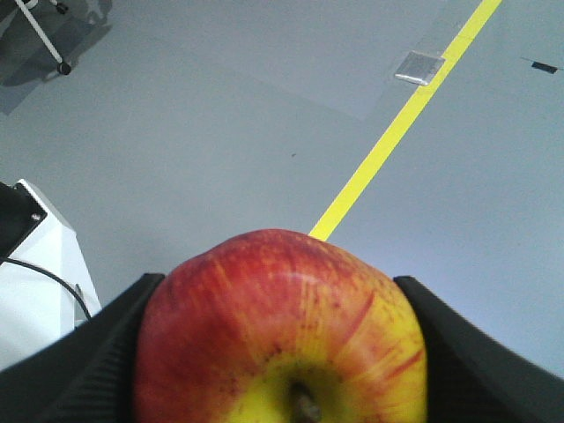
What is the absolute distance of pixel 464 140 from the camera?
1.238m

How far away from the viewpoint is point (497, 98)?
1.270m

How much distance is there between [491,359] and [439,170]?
1213 mm

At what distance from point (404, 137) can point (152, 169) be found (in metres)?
0.896

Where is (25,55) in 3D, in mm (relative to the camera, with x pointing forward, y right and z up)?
(2343, -1364, 757)

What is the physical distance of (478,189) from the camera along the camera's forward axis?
1.156 metres

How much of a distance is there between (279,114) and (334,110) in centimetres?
19.8

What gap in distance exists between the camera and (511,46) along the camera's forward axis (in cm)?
134.1

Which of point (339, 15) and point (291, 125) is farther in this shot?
point (339, 15)

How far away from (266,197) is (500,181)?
2.174 ft

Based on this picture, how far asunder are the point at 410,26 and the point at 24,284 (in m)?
1.434

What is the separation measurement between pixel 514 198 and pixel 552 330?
328mm

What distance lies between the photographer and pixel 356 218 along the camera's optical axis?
1237mm

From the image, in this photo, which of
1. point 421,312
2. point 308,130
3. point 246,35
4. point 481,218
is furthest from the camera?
point 246,35

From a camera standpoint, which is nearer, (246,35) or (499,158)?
(499,158)

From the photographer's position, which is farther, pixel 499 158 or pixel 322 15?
pixel 322 15

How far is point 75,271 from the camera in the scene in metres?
0.549

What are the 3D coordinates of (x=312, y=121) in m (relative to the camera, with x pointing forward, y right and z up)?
(1.462, 0.106, 0.257)

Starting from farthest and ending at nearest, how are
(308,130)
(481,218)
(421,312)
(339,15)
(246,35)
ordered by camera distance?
(246,35)
(339,15)
(308,130)
(481,218)
(421,312)

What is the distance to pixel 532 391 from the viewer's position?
7.1 centimetres

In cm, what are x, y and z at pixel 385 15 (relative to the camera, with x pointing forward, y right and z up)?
(159.1, 38.0, 66.2)

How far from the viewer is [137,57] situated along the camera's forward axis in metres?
2.012

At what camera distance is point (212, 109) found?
5.465ft
